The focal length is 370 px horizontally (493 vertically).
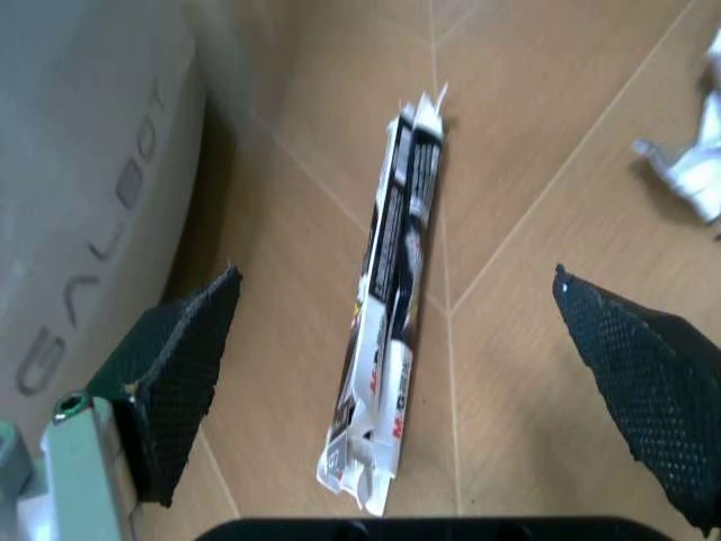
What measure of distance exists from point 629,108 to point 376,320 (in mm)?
226

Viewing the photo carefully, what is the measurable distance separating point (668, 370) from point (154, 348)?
0.111 m

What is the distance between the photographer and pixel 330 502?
21.2 cm

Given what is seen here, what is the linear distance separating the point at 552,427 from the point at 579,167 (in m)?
0.141

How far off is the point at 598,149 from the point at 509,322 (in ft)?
0.400

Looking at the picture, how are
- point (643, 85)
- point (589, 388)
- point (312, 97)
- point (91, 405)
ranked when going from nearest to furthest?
point (91, 405), point (589, 388), point (643, 85), point (312, 97)

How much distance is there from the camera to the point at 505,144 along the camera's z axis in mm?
278

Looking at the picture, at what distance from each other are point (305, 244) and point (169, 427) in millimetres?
216

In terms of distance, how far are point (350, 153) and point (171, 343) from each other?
0.252 m

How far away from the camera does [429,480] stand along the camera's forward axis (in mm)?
202

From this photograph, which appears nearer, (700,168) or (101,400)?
(101,400)

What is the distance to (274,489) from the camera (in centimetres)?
22.2

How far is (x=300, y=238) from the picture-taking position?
0.965 feet

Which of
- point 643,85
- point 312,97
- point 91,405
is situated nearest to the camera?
point 91,405

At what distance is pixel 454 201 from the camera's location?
27.0 cm

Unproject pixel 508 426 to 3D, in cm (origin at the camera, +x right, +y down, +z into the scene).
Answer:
(8.6, 6.4, 20.2)

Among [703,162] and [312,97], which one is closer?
[703,162]

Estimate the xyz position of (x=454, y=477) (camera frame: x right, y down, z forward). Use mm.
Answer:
(55, 84, 199)

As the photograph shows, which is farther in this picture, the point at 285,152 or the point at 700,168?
the point at 285,152

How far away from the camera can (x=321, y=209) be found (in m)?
0.300

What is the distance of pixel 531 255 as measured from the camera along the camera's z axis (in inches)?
9.40

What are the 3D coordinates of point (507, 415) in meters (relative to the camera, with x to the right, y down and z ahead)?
(0.086, 0.060, 0.205)

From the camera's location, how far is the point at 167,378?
0.259 ft
